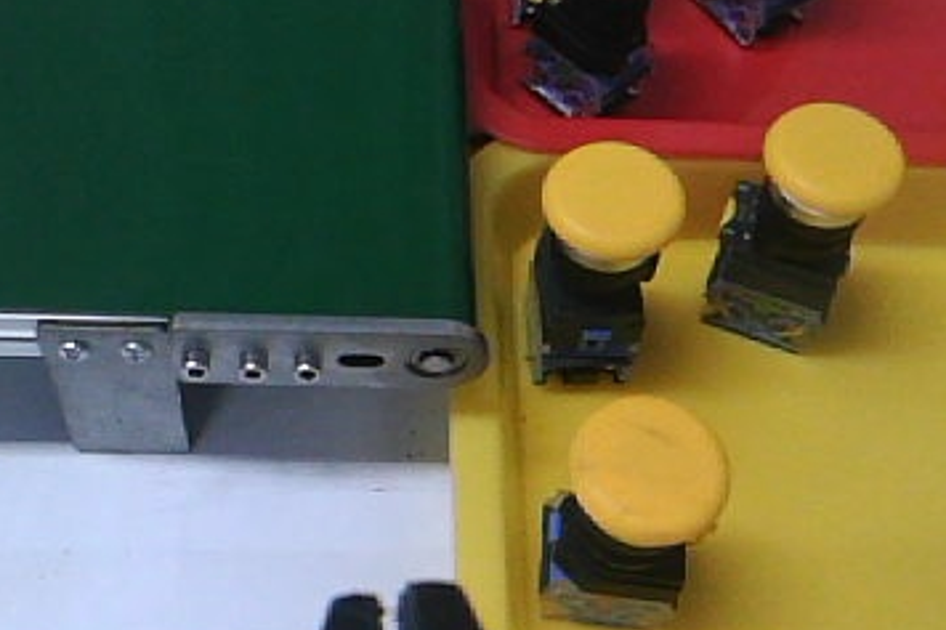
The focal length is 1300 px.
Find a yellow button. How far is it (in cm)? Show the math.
Position in the image: (649, 471)
Opposite edges: (569, 471), (726, 471)
Size in the image = 726 - 569 = 157 px
Actual size ≈ 3.6 cm
Depth = focal length × actual size / size in the image = 1300 × 3.6 / 157 = 29.8 cm
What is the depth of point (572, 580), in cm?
34.2
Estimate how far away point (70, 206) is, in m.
0.342
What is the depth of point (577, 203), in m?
0.341
